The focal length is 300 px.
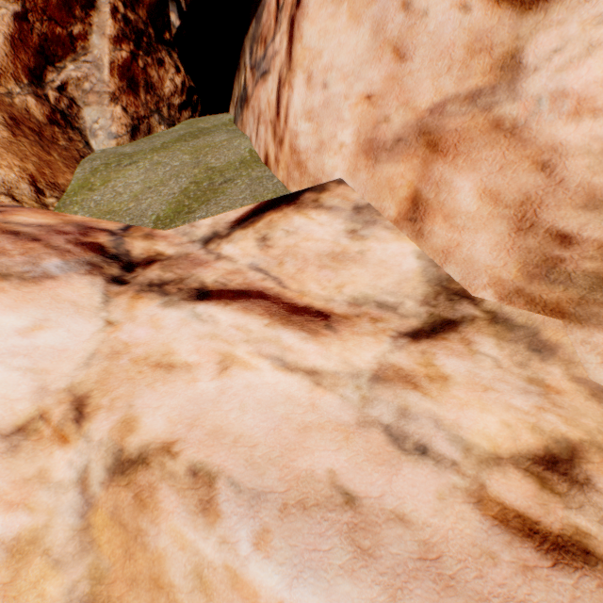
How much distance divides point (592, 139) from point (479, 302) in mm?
1594

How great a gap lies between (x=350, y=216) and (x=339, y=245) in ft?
1.87

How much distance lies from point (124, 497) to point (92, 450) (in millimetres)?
433

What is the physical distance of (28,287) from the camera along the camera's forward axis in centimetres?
312

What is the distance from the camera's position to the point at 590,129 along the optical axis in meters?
2.43

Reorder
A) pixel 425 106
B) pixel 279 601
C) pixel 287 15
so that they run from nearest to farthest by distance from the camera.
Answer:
pixel 279 601 → pixel 425 106 → pixel 287 15

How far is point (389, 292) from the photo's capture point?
3.44m

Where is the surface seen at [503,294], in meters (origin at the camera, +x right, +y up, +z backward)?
(2.03, 0.07, -3.03)

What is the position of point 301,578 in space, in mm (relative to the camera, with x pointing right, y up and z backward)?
(-3, -1600, -1744)

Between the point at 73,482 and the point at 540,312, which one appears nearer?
the point at 73,482

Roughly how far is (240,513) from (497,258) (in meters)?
3.17

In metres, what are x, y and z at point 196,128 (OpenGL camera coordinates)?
(-3.64, 5.99, -10.45)

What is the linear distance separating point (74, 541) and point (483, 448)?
9.55 ft

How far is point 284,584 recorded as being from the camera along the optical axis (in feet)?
5.77

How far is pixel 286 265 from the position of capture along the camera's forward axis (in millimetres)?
3883

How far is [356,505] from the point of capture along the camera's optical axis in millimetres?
1822

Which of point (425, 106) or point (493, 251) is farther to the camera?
point (425, 106)

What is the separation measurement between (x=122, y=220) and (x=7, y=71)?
457 cm

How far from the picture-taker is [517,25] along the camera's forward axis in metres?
2.76

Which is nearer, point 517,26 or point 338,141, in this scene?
point 517,26

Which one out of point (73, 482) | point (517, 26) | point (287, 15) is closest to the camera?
point (73, 482)

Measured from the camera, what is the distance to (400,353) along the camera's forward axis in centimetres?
289

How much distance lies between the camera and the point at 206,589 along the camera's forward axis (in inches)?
73.0
